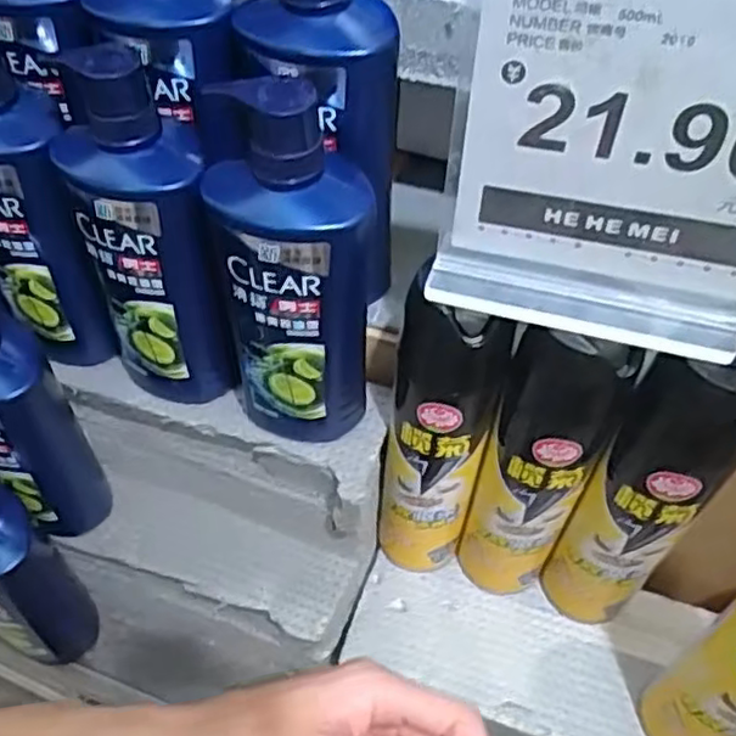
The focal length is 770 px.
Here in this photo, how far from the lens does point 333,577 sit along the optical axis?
1.794ft

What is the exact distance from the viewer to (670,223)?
36.7 centimetres

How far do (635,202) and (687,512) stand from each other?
0.193m

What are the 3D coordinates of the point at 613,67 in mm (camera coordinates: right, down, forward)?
(93, -115, 322)

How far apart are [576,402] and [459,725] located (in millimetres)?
186

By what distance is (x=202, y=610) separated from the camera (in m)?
0.581

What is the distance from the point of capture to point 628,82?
0.325m

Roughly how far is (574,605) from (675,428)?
0.719 feet

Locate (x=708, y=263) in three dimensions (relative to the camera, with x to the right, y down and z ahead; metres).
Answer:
(0.153, -0.046, 0.377)

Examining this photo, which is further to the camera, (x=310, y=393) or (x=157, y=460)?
(x=157, y=460)

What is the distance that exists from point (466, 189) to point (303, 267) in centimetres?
8.6

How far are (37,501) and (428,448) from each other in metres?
0.279

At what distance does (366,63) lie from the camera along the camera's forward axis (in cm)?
39.2

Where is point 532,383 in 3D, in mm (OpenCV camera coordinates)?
(88, 11, 441)

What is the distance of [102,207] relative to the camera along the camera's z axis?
1.306ft

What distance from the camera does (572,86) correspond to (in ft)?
1.088

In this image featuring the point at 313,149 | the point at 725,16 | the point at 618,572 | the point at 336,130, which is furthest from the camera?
the point at 618,572

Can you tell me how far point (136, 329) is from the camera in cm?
46.9

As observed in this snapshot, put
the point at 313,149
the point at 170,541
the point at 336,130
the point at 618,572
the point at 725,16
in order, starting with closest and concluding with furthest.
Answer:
1. the point at 725,16
2. the point at 313,149
3. the point at 336,130
4. the point at 618,572
5. the point at 170,541

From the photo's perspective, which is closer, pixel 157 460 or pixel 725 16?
pixel 725 16

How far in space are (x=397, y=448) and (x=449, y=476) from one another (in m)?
0.039

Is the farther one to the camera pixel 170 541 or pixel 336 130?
pixel 170 541

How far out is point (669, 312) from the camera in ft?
1.312
